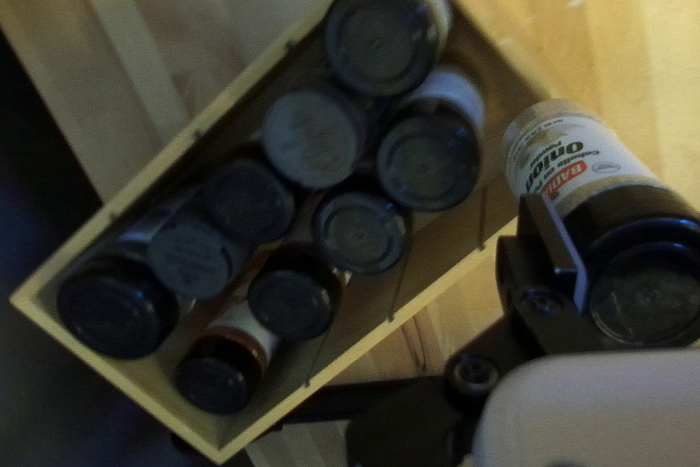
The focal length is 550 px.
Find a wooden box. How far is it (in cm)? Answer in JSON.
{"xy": [384, 297], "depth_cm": 32.0}
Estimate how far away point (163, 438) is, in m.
0.599
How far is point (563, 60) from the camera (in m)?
0.311
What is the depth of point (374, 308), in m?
0.317
